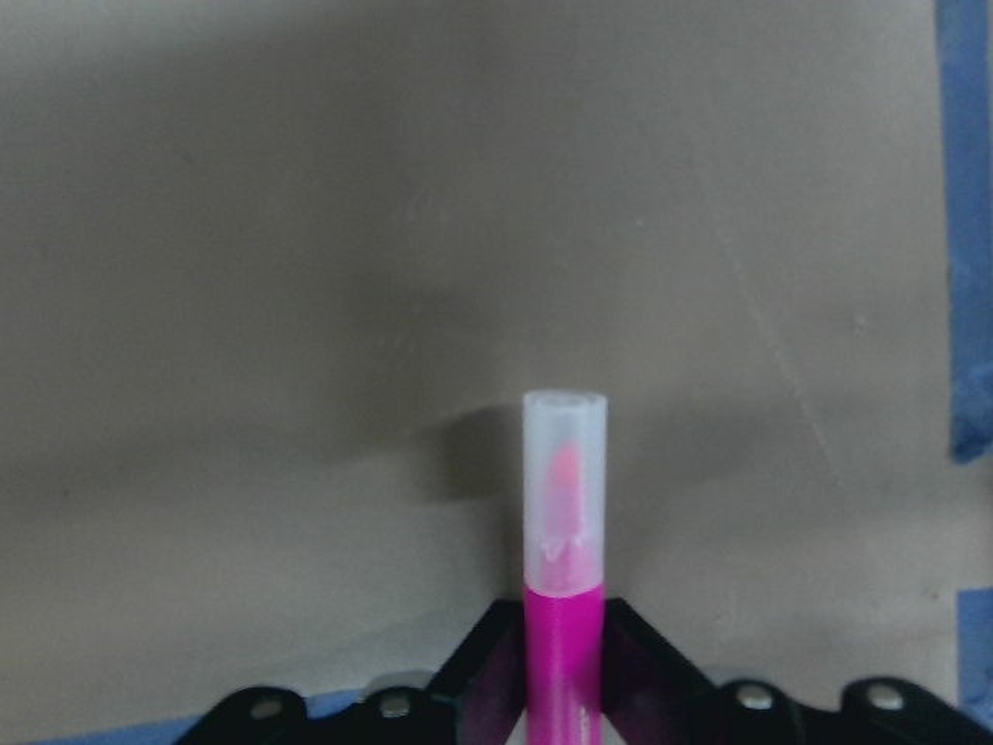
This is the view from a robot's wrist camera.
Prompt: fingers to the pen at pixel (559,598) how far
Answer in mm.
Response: approx. 29 mm

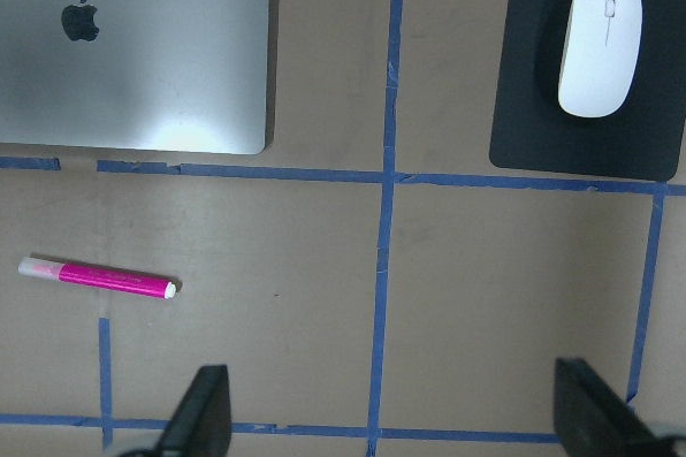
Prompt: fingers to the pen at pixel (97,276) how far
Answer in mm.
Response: approx. 385 mm

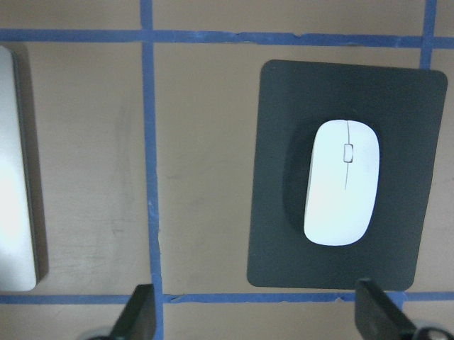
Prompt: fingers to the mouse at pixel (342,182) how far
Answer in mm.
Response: approx. 149 mm

